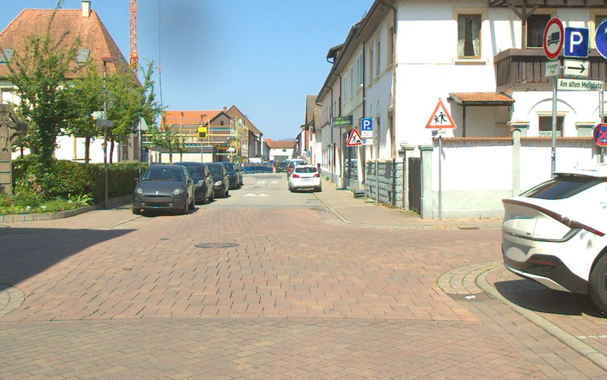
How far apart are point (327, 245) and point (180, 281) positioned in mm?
4098

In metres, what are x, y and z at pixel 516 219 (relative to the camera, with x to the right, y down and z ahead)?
(2.41, 0.32, 7.96)

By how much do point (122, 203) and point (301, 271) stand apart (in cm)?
1749

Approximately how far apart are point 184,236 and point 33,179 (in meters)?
8.03

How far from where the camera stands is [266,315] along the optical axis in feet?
23.7

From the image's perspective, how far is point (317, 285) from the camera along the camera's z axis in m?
9.10

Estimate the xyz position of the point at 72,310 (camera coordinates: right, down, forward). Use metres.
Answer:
(-2.49, 1.24, 7.66)

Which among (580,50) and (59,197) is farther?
(59,197)

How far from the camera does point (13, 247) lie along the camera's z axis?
13.1m

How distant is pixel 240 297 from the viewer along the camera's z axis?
8.29 meters

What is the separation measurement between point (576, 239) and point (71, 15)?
59.2 metres

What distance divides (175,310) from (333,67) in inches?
1485

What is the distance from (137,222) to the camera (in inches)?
758

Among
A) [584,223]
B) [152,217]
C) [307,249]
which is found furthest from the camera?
[152,217]

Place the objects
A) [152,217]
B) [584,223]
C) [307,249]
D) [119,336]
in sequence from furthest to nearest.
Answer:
[152,217], [307,249], [584,223], [119,336]

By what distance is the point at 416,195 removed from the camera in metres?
20.7

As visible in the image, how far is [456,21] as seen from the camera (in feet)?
74.1

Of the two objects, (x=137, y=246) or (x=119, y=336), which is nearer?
(x=119, y=336)

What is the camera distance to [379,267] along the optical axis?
10.5 metres

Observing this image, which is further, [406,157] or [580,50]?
[406,157]

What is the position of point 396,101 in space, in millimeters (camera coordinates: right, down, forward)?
(3029, -2743, 22955)

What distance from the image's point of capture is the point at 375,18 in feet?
84.2

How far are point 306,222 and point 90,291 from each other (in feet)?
33.6
